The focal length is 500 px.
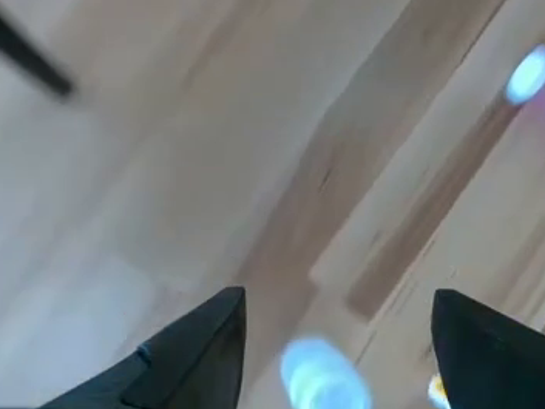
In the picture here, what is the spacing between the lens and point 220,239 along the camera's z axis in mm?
265

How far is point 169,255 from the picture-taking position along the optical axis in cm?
26.2

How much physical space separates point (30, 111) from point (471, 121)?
0.768 feet

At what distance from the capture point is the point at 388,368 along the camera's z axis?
27.2 centimetres

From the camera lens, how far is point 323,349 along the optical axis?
268mm

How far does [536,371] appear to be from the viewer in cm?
6.6

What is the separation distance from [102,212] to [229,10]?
0.12m

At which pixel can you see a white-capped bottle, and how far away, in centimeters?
[324,389], 20.7 centimeters

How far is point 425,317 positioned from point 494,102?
0.13 metres

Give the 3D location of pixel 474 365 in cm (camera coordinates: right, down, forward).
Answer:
(3.5, 2.8, 8.3)

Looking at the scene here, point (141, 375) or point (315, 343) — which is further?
point (315, 343)

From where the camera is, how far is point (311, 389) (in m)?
0.21

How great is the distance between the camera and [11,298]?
0.836ft

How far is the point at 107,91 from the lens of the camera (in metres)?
0.26

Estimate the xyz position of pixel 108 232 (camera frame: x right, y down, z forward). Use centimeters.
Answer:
(-8.3, 1.4, 26.0)

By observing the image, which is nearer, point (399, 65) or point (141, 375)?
point (141, 375)

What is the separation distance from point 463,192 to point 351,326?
99mm

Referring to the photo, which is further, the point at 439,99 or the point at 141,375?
the point at 439,99
